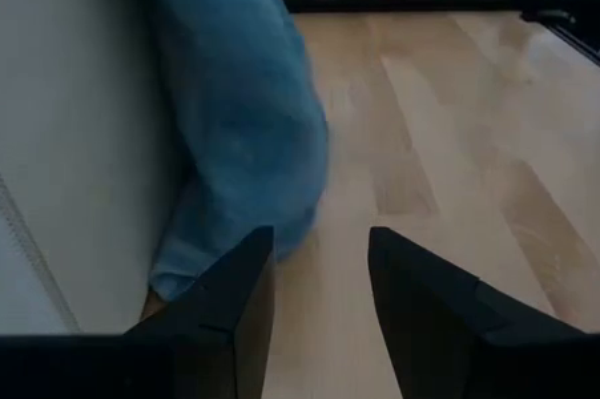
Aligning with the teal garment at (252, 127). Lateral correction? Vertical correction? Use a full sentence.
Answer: Getting the TCP in line with the teal garment at (252, 127) takes 2.7 centimeters left and 0.5 centimeters up.
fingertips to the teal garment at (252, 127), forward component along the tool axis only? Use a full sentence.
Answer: The approach depth from the fingertips to the teal garment at (252, 127) is about 10.9 centimeters.
